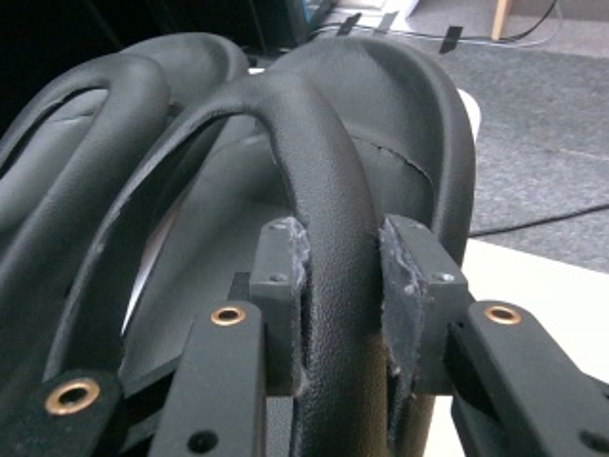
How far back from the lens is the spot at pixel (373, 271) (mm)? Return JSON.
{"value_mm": 94}
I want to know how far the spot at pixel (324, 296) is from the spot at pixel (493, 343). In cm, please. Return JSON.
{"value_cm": 3.7}
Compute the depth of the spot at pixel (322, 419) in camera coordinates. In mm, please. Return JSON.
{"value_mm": 82}
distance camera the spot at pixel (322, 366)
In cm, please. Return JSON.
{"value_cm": 8.5}
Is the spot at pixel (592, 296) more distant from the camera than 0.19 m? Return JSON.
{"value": true}
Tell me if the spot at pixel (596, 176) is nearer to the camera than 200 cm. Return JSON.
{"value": true}
